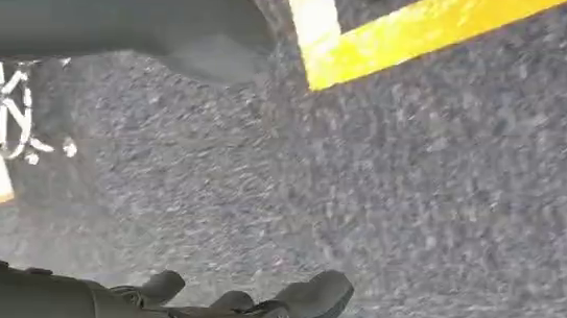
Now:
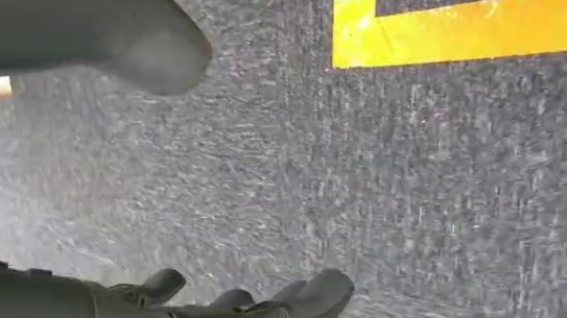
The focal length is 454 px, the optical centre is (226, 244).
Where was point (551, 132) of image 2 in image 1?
[541, 93]
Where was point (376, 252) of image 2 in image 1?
[399, 258]
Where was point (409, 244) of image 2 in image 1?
[431, 241]
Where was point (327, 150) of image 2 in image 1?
[325, 170]
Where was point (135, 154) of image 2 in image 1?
[140, 224]
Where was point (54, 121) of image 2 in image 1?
[58, 213]
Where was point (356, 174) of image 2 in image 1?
[360, 186]
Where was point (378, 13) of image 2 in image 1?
[342, 30]
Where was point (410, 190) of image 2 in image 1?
[417, 187]
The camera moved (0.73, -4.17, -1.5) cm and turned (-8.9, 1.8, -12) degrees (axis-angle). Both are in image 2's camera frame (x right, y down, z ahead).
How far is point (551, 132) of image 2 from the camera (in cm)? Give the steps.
In image 1: (541, 93)
Lens distortion: small
Without the rotation = (541, 93) rotated by (8.9, -1.8, 12) degrees = (569, 87)
Parallax in y = 87 - 132 = -45 px
Pixels from centre = 87 - 244 = -157 px
Depth = (focal length × move down - pixels from centre × move ahead) / parallax = (454 × (-4.17) - (-157) × (-1.5)) / (-45) = (-1893.18 - 235.5) / (-45) = -2128.68 / (-45) = 47.3 cm
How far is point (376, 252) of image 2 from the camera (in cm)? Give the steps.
In image 1: (399, 258)
Lens distortion: small
Without the rotation = (399, 258) rotated by (8.9, -1.8, 12) degrees = (384, 222)
Parallax in y = 222 - 252 = -30 px
Pixels from centre = 222 - 244 = -22 px
Depth = (focal length × move down - pixels from centre × move ahead) / parallax = (454 × (-4.17) - (-22) × (-1.5)) / (-30) = (-1893.18 - 33) / (-30) = -1926.18 / (-30) = 64.2 cm
